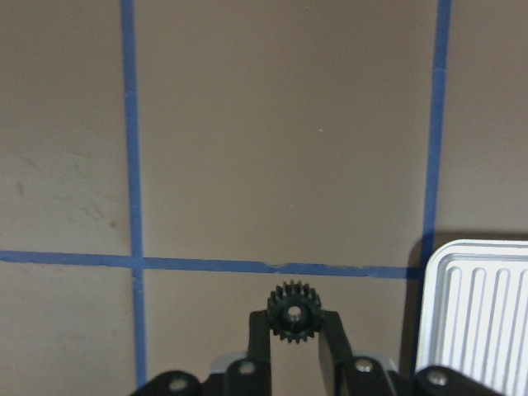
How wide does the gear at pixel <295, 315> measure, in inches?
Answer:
0.9 inches
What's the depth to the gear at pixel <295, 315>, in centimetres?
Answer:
16.4 centimetres
